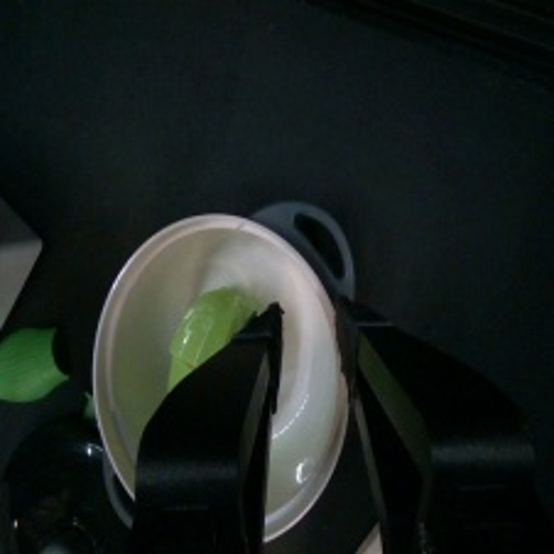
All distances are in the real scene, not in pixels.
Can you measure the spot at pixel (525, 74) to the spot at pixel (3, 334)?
About 12.0 in.

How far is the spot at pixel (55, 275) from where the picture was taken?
About 8.8 in.

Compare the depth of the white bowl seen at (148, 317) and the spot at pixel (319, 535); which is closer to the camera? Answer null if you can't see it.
The white bowl seen at (148, 317).

